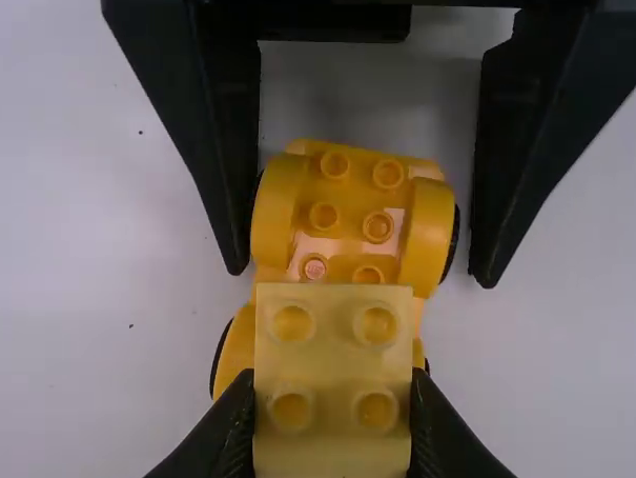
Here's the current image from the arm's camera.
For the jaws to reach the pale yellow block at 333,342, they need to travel 0.002 m to the right, 0.018 m up and 0.004 m back.
